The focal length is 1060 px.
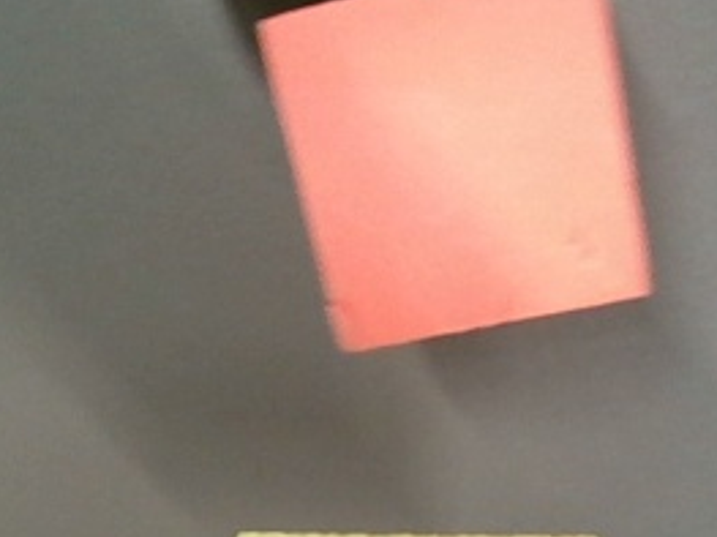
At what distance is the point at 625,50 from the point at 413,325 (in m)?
0.086

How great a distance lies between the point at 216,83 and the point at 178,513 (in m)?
0.112

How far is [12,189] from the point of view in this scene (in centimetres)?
27.6

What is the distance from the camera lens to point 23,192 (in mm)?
276

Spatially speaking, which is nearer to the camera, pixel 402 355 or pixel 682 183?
pixel 682 183

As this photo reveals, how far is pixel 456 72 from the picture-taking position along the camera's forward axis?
0.191 meters

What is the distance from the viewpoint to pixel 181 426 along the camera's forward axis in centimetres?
27.9

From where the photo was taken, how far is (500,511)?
26.4cm

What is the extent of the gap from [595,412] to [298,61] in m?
0.114

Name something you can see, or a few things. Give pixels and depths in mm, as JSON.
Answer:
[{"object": "orange block", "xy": [459, 137], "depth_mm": 192}]

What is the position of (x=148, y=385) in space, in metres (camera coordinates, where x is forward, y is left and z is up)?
(0.278, 0.054, -0.031)

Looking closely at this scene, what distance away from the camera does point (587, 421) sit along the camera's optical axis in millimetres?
255

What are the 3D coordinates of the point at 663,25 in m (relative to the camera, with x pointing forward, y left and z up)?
(0.236, -0.067, 0.053)

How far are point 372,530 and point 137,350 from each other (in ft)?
0.249

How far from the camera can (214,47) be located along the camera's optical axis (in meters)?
0.259

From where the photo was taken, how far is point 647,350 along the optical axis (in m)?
0.248

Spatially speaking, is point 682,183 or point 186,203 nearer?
point 682,183

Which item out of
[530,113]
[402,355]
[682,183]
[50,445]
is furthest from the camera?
[50,445]
